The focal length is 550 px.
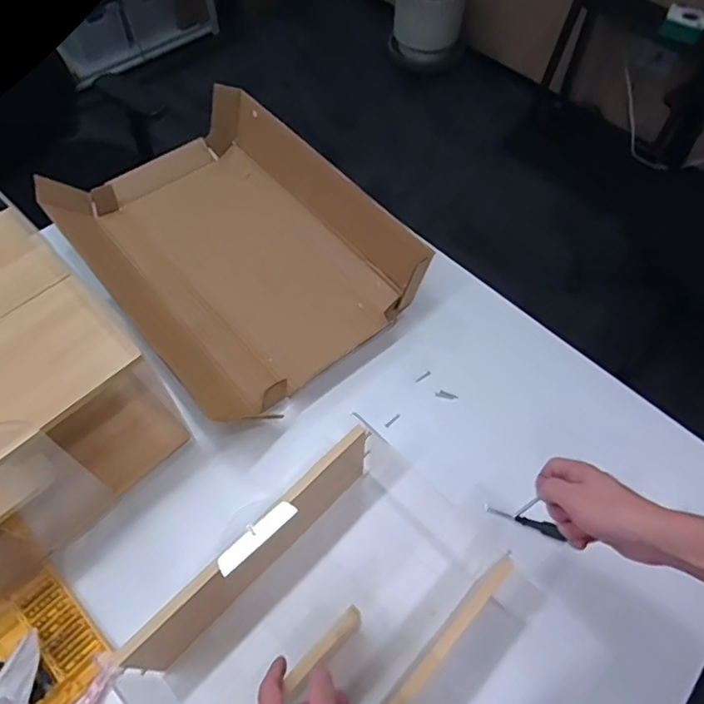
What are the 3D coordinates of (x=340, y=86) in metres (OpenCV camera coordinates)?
(-0.043, -1.026, 2.109)

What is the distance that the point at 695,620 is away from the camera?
25.43 inches

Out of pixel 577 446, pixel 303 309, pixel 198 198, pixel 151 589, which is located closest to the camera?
pixel 151 589

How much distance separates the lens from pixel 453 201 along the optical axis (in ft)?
6.049

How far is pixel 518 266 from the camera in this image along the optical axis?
1.822 metres

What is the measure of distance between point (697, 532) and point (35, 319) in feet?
2.196

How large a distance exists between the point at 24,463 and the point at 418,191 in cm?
159.2

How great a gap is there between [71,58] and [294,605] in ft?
7.351

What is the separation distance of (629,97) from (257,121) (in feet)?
4.391

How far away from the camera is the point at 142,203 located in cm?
100.1

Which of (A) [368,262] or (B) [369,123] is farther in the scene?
(B) [369,123]

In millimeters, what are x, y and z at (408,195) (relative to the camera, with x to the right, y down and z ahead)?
(200, -557, 1942)

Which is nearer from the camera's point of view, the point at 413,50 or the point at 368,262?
the point at 368,262

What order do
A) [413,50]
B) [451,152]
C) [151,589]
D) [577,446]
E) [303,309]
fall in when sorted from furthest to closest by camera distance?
[413,50] → [451,152] → [303,309] → [577,446] → [151,589]

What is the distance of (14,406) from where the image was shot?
0.553 metres

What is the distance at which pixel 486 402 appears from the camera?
0.821 meters

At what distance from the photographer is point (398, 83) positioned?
6.639 ft

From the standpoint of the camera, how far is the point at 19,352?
0.582m

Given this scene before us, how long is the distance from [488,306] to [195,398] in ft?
1.585

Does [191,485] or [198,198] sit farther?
[198,198]

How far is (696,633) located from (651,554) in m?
0.277

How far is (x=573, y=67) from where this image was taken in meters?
1.812

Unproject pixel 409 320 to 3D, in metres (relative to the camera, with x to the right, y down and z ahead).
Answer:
(0.093, -0.051, 0.887)
